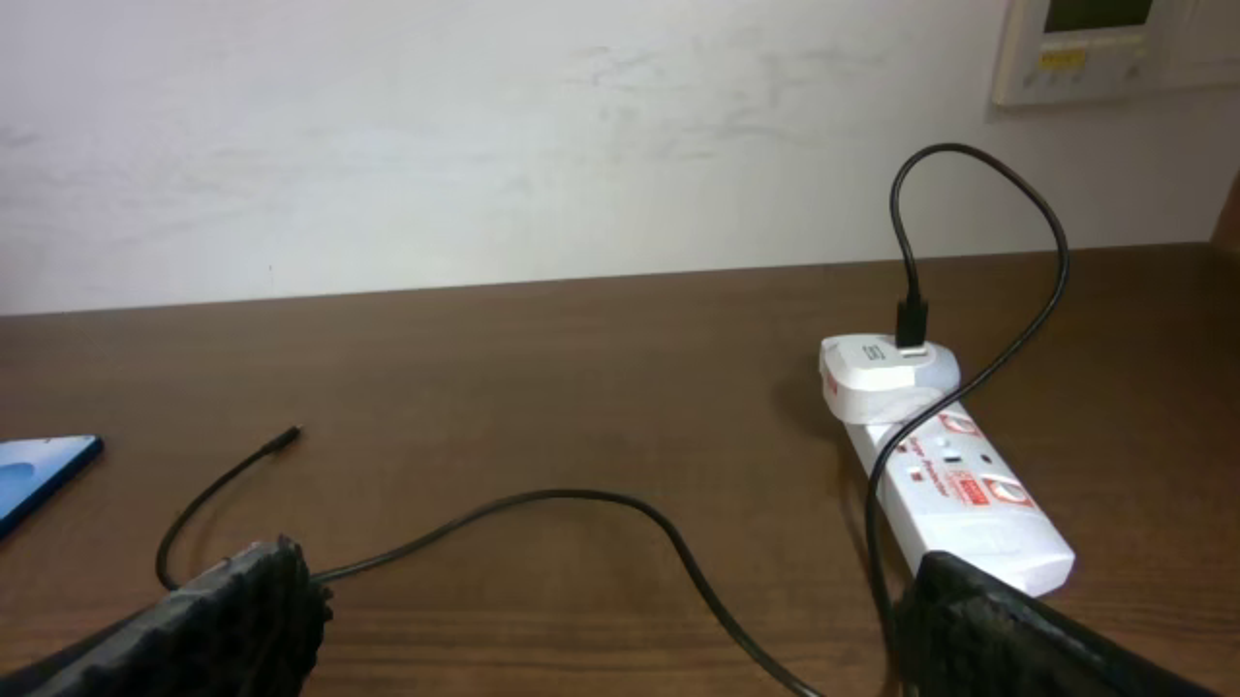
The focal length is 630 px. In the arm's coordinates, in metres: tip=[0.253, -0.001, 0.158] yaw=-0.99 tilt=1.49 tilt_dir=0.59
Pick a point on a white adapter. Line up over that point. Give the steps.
White adapter: at (961, 510)
Where the gripper would land: below the image
Gap right in the image ≈ 0.150 m
Gap up in the image ≈ 0.154 m
Image right, in the arm's axes = (cos(yaw), sin(yaw)) = (cos(-0.99), sin(-0.99)) = (0.549, -0.836)
Image up, in the arm's axes = (-sin(yaw), cos(yaw)) = (0.836, 0.549)
Move = gap right × image right + gap up × image up = 0.150 × (0.549, -0.836) + 0.154 × (0.836, 0.549) = (0.211, -0.041) m
Target = tip + move = (0.253, -0.001) + (0.211, -0.041) = (0.464, -0.042) m
Distance to move = √(0.211² + (-0.041)²) = 0.215 m
Lined up already (within 0.02 m)? 0.215 ≥ 0.02, so no
